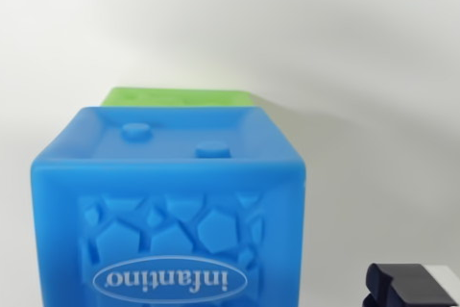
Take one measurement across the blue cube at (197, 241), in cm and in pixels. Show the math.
True size ≈ 5.1 cm
Opposite edges: (36, 241), (301, 241)
Size in pixels = 301 - 36 = 265 px
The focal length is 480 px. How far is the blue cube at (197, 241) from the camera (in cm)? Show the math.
Depth = focal length · true size / size in pixels = 480 · 5.1 / 265 = 9.2 cm
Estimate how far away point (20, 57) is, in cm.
19.1
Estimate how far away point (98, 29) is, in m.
0.187
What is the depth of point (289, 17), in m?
0.185
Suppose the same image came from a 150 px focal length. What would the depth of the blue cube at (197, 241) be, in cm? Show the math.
Depth = focal length · true size / size in pixels = 150 · 5.1 / 265 = 2.9 cm
